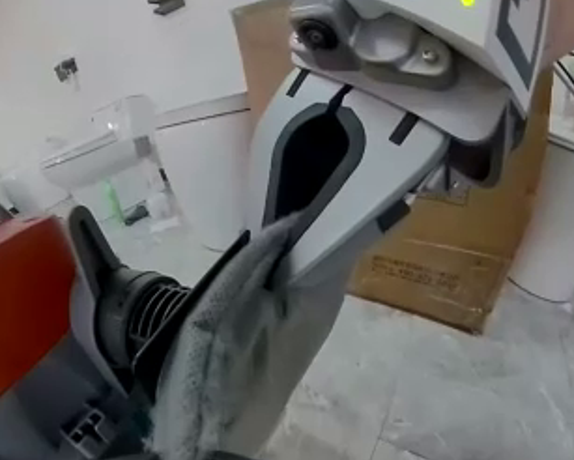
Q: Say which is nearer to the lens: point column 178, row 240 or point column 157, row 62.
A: Should be point column 178, row 240.
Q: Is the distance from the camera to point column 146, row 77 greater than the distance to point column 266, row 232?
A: Yep.
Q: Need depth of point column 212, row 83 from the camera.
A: Roughly 1573 mm from the viewpoint.
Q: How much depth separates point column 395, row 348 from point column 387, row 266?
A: 91 mm.
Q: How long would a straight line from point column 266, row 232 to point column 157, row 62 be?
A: Approximately 1933 mm.
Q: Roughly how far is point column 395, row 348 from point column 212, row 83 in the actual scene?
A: Around 1579 mm, point to point.
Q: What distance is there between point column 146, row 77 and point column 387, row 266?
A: Approximately 1813 mm.
